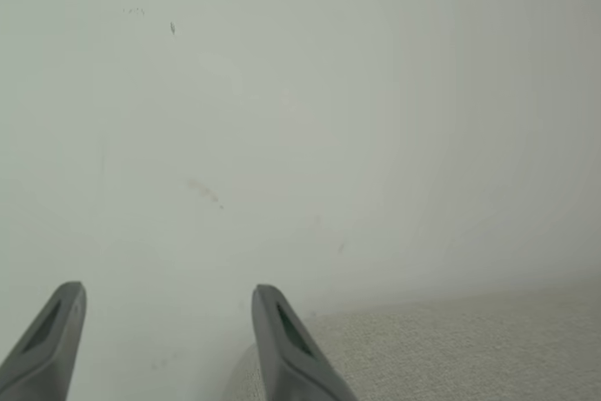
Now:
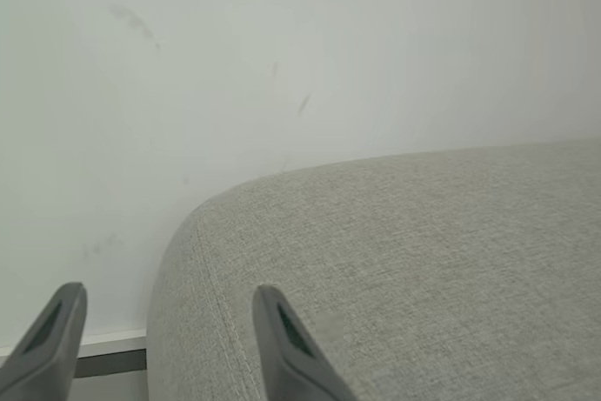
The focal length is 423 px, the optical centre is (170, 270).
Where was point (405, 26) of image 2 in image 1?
[426, 185]
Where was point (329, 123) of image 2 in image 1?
[365, 259]
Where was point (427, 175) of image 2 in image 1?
[444, 333]
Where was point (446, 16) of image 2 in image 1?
[461, 175]
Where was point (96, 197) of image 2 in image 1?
[169, 321]
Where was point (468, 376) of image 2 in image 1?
out of view
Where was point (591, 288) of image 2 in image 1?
out of view
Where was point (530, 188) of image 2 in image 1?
[526, 351]
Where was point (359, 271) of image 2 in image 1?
out of view
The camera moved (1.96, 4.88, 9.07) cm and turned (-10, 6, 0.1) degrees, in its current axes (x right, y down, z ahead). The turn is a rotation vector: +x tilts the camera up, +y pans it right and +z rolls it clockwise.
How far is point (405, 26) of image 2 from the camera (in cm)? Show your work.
In image 1: (426, 185)
Lens distortion: too large to triangulate
Depth ≈ 38.9 cm
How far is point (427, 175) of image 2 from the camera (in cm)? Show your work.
In image 1: (444, 333)
Lens distortion: too large to triangulate
Depth ≈ 25.8 cm
